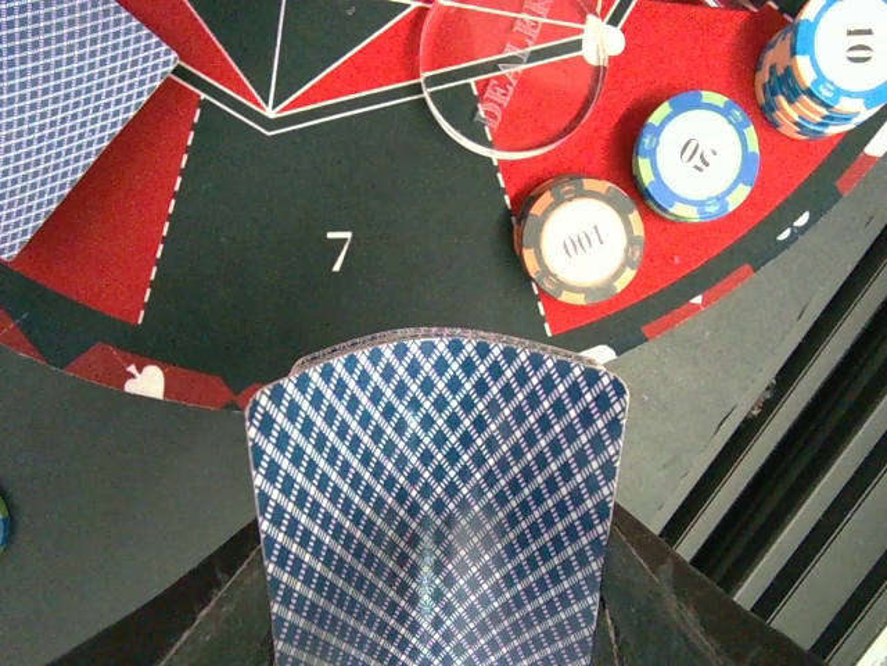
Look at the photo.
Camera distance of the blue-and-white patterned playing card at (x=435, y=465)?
8.1 centimeters

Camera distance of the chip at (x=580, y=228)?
17.3 centimeters

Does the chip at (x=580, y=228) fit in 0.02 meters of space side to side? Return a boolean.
False

